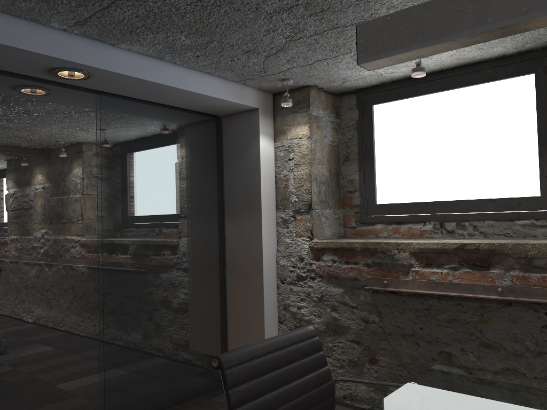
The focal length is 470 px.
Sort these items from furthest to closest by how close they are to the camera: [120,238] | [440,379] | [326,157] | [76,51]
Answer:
[326,157] → [120,238] → [76,51] → [440,379]

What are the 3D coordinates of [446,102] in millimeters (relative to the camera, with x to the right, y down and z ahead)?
(1114, -659, 3053)

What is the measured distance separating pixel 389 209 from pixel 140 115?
5.83 ft

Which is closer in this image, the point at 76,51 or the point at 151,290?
the point at 76,51

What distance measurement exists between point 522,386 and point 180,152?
2506 millimetres

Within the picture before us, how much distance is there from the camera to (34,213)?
8.32 feet

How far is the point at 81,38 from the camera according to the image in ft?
7.70

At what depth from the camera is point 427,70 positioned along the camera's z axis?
3032 millimetres

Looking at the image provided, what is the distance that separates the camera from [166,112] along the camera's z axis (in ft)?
10.5

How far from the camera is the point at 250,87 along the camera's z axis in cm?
329

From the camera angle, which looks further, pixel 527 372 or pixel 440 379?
pixel 527 372

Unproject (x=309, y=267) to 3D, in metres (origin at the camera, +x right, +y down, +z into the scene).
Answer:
(0.24, 0.43, 3.24)

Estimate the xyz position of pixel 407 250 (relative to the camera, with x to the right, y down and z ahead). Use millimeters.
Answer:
(785, 264, 2770)

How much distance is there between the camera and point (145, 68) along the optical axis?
2.62 metres

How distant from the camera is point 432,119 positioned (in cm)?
311

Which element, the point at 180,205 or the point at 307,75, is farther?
the point at 180,205

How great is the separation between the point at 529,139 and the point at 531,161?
0.43 ft

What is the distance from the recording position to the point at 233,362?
4.41 ft

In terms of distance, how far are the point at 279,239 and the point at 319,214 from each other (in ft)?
1.15

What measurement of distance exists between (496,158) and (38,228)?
8.72 ft

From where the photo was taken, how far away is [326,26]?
7.57 feet

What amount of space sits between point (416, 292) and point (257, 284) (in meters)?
1.13

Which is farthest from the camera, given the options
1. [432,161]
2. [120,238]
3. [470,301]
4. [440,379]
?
[432,161]
